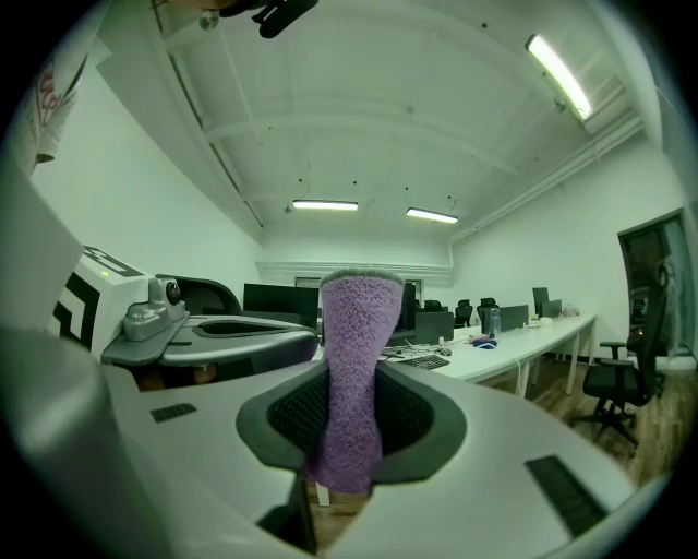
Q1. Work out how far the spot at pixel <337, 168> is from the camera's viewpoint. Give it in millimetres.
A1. 2677 mm

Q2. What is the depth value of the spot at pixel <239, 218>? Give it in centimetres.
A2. 295 cm

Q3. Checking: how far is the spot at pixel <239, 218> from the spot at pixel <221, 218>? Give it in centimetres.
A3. 59 cm

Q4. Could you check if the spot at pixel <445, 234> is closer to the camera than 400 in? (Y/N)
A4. Y

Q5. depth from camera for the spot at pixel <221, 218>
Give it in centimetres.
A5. 239 cm

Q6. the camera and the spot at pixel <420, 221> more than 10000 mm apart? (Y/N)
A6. N

